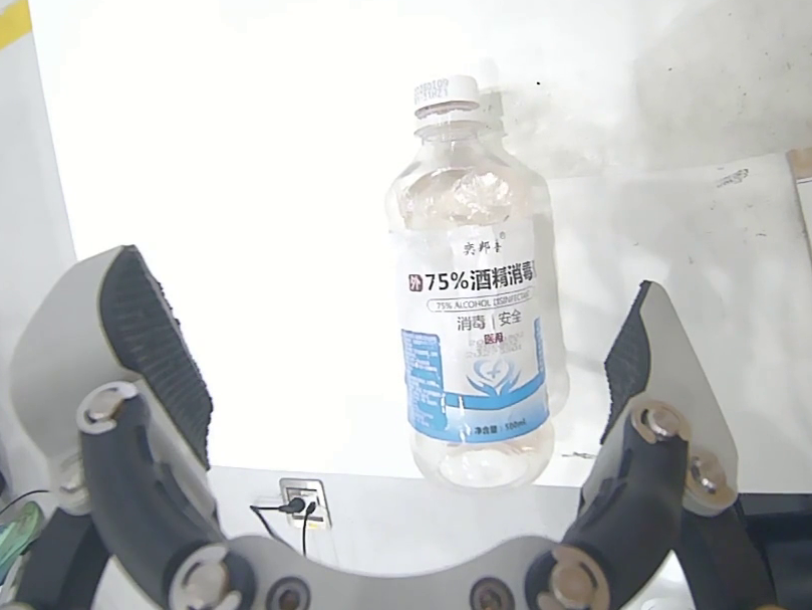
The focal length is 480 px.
Need to know how long the bottle at x=487, y=381 is before moving on. (in cm) Answer: Around 17.4 centimetres
